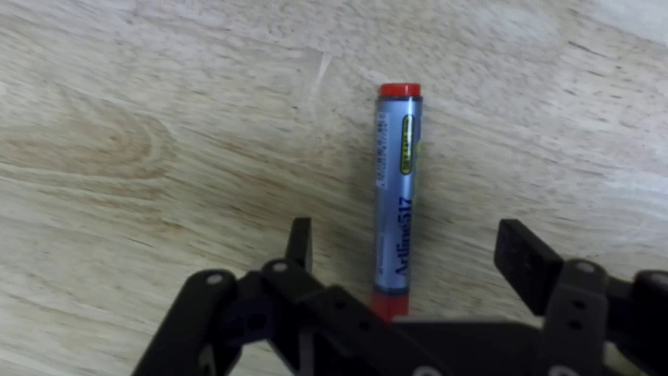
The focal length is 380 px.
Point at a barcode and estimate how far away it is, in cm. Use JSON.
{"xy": [381, 128], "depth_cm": 16.2}
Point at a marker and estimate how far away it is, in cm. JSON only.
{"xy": [400, 100], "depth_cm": 15.6}
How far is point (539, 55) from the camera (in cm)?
16.9
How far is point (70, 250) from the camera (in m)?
0.19
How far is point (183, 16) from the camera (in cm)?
16.4
